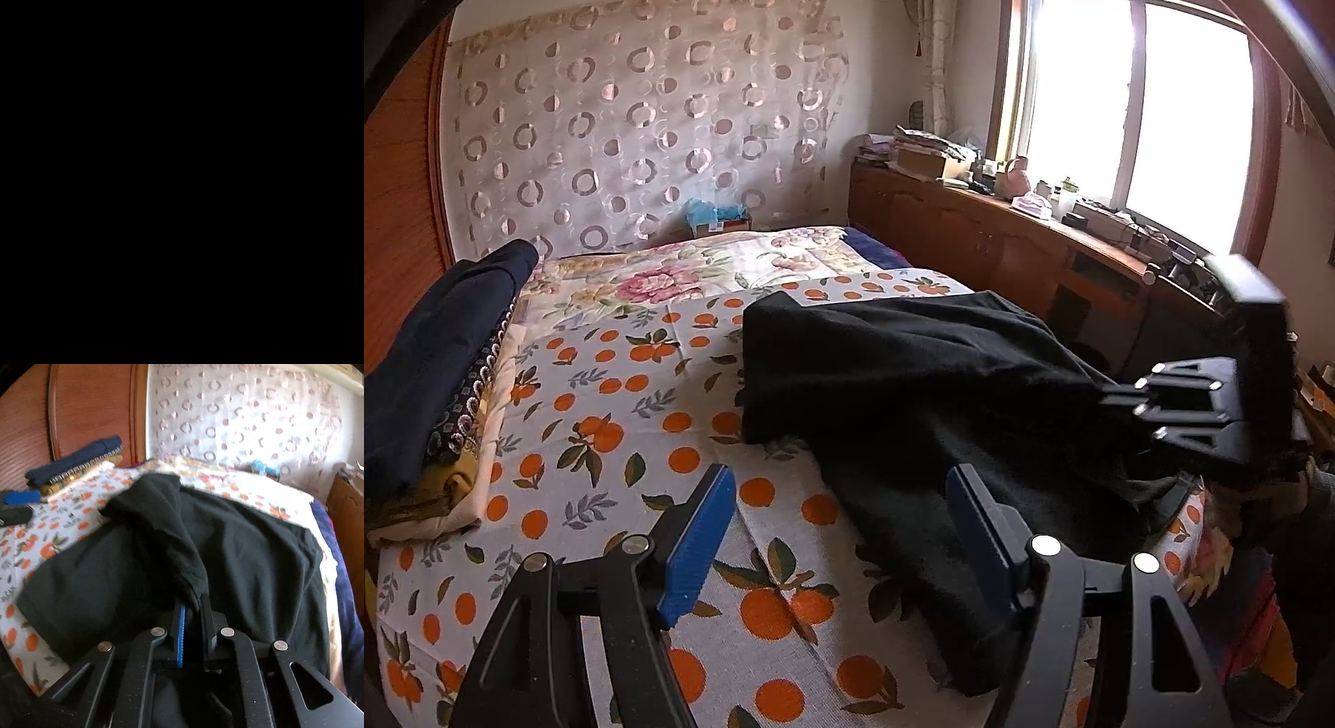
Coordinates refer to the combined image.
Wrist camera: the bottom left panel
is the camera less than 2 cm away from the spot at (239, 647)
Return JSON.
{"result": false}
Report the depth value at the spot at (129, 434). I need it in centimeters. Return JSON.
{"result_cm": 108.7}
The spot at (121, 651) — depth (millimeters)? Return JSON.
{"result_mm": 64}
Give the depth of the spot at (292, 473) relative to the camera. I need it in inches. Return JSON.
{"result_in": 61.0}
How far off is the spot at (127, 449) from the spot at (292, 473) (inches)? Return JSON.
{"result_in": 66.7}
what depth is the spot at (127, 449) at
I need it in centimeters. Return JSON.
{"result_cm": 114.5}
